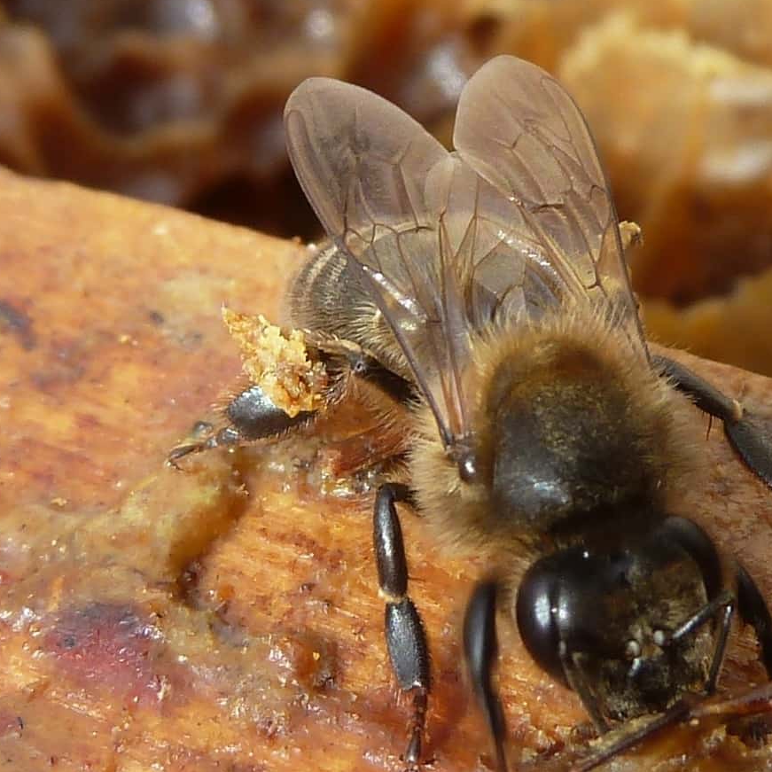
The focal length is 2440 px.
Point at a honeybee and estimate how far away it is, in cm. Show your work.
Pixel: (516, 399)
Edge pixels: (357, 89), (651, 726)
Size in pixels = sqrt((651 - 357)^2 + (726 - 89)^2) = 702 px
Physical size ≈ 1.2 cm
Depth = focal length * physical size / size in pixels = 2440 * 1.2 / 702 = 4.2 cm
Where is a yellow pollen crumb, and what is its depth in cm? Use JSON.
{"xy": [277, 362], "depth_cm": 4.2}
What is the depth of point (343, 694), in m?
0.041
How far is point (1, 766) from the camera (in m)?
0.040
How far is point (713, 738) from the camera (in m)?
0.039
